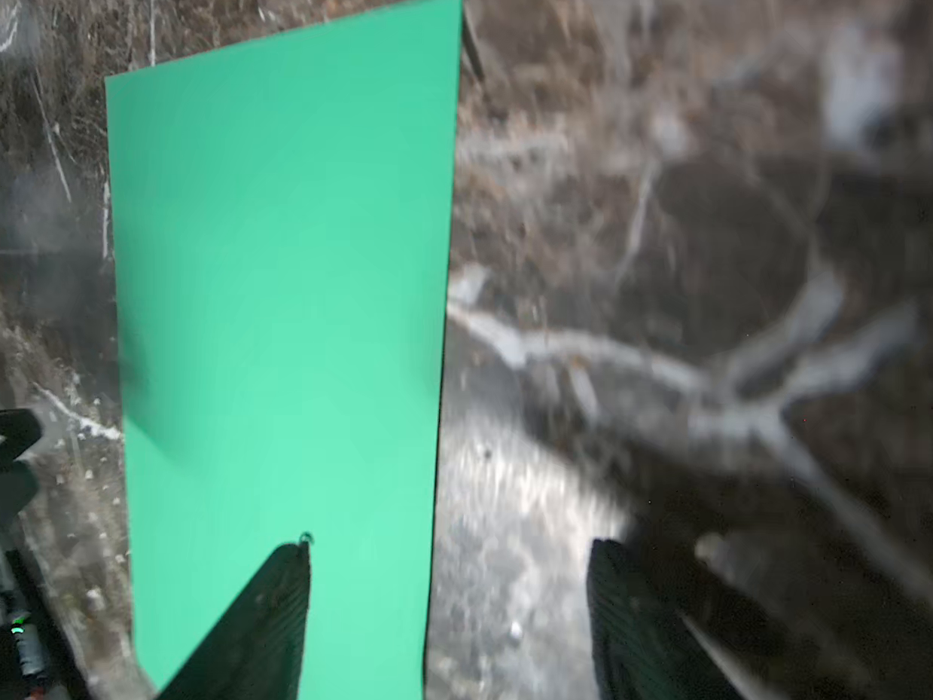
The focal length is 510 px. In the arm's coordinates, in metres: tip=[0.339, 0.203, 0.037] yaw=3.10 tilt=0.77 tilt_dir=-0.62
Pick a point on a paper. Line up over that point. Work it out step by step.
Paper: pixel (279, 282)
Where the gripper would land: (511, 510)
Offset right in the image ≈ -0.085 m
Offset up in the image ≈ 0.044 m
Image right, in the arm's axes = (cos(yaw), sin(yaw)) = (cos(3.10), sin(3.10)) = (-0.999, 0.042)
Image up, in the arm's axes = (-sin(yaw), cos(yaw)) = (-0.042, -0.999)
Move = offset right × image right + offset up × image up = -0.085 × (-0.999, 0.042) + 0.044 × (-0.042, -0.999) = (0.083, -0.048) m
Goal = tip + move = (0.339, 0.203) + (0.083, -0.048) = (0.422, 0.155) m
Distance to move = √(0.083² + (-0.048)²) = 0.096 m
Lined up already (within 0.02 m)? 0.096 ≥ 0.02, so no
